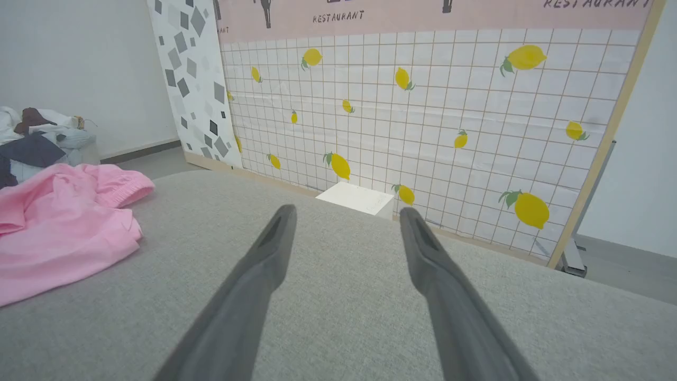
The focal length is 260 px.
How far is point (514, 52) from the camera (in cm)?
56.4
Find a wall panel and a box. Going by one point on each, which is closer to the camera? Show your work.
Wall panel: pixel (423, 106), depth ≈ 71.2 cm
Box: pixel (357, 199), depth ≈ 85.4 cm
Depths: 71.2 < 85.4
Answer: wall panel
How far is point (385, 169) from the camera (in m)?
0.849
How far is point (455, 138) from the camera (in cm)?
69.7
